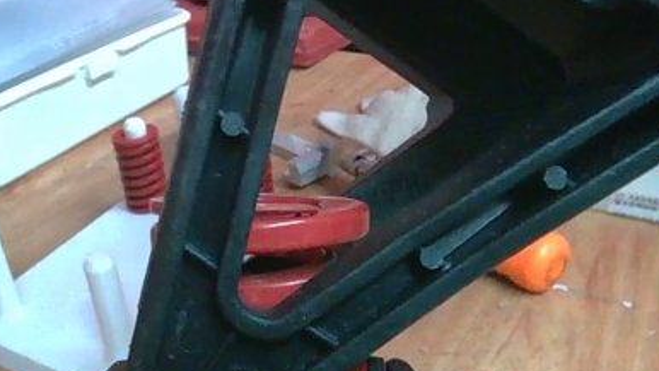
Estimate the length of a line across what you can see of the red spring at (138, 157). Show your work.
Real size ≈ 6.1 cm
Opposite edges: (133, 118), (147, 211)
Size in pixels = sqrt((147 - 133)^2 + (211 - 118)^2) = 94 px
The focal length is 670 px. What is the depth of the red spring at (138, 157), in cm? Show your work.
Depth = focal length * real size / size in pixels = 670 * 6.1 / 94 = 43.5 cm
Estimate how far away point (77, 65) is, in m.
0.535
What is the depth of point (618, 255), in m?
0.371
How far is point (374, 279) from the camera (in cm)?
7.2
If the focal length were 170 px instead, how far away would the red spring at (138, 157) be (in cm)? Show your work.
Depth = focal length * real size / size in pixels = 170 * 6.1 / 94 = 11.0 cm
